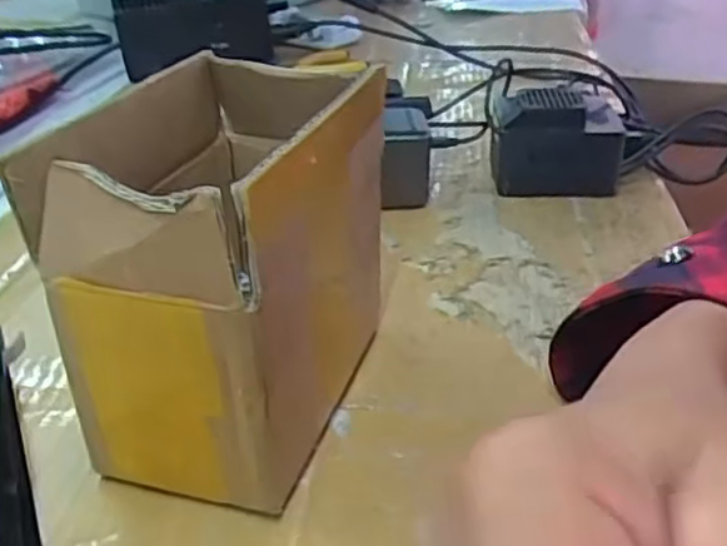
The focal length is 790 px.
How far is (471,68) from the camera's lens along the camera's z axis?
738 millimetres

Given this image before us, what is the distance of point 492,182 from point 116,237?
33.8 cm

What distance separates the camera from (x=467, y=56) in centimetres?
74.5

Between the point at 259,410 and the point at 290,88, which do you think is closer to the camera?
the point at 259,410

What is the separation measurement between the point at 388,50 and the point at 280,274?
566mm

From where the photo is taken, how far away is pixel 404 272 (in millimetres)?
421

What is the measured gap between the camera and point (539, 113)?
1.564ft

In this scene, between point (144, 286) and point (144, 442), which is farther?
point (144, 442)

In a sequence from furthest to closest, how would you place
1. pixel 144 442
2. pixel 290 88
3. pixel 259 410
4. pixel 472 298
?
pixel 472 298, pixel 290 88, pixel 144 442, pixel 259 410

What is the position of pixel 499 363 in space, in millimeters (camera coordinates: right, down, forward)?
(61, 40, 351)

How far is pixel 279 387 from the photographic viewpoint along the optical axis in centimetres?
26.5

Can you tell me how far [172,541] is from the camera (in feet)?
0.88

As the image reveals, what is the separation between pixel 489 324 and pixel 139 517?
0.601ft

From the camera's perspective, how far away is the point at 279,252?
0.24 metres

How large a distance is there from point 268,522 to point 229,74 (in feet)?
0.58

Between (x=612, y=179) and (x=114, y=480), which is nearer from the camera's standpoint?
(x=114, y=480)

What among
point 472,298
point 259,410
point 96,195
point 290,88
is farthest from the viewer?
point 472,298

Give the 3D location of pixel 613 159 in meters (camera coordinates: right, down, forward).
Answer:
(0.156, -0.071, 0.494)

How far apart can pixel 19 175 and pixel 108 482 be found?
119 millimetres

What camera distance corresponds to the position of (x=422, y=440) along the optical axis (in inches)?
12.15

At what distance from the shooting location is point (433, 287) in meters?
0.41

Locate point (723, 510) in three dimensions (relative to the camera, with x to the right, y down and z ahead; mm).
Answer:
(61, 40, 134)

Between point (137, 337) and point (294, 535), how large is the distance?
0.09 meters
